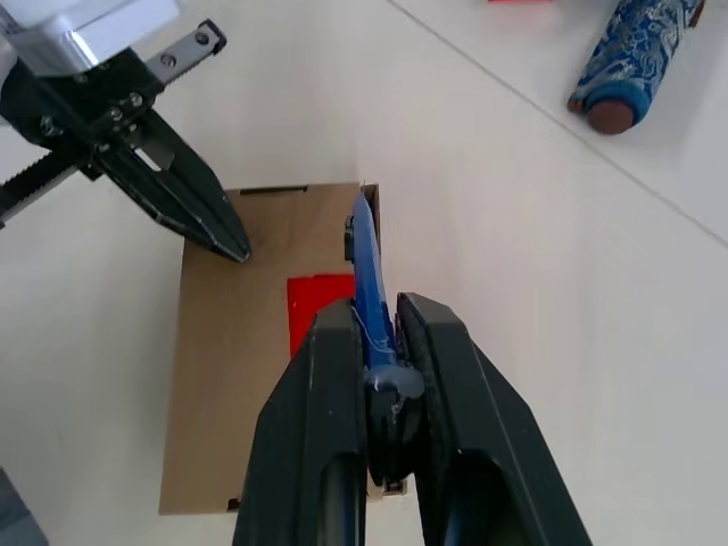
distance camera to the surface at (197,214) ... 19.5cm
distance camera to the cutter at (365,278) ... 9.7cm
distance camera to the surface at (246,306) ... 20.8cm
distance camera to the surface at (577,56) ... 34.1cm
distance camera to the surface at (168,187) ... 19.0cm
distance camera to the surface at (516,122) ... 32.0cm
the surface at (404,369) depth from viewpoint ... 7.3cm
